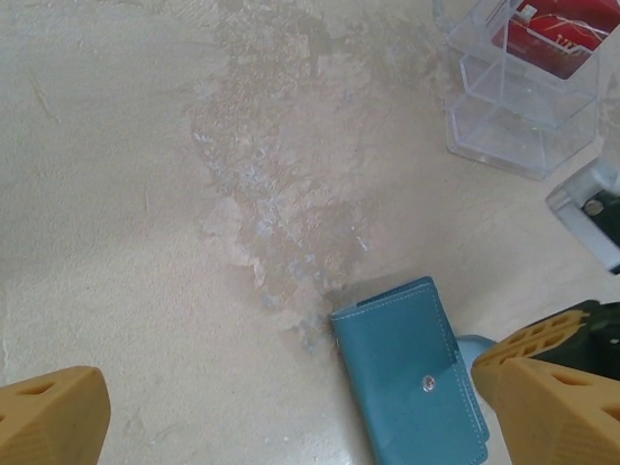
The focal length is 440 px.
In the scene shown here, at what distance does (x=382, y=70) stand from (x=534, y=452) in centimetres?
27.0

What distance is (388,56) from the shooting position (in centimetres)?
31.0

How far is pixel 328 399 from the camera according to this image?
0.767ft

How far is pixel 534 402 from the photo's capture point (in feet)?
0.271

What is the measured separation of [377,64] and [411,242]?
126 millimetres

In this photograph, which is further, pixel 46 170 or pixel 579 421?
pixel 46 170

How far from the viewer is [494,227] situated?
0.326 metres

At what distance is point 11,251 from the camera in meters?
0.178

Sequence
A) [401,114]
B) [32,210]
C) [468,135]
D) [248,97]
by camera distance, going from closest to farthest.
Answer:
[32,210] → [248,97] → [401,114] → [468,135]

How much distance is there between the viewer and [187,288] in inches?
8.28

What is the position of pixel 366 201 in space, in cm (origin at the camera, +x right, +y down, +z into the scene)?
(3.5, -1.9, 27.4)

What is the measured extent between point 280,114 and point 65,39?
0.382ft

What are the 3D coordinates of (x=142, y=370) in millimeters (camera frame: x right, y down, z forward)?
(-75, 61, 193)

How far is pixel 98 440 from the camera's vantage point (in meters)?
0.091

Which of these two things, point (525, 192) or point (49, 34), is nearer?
point (49, 34)

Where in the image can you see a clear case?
(518,112)

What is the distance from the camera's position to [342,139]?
0.901ft

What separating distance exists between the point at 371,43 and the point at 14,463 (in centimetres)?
30.6
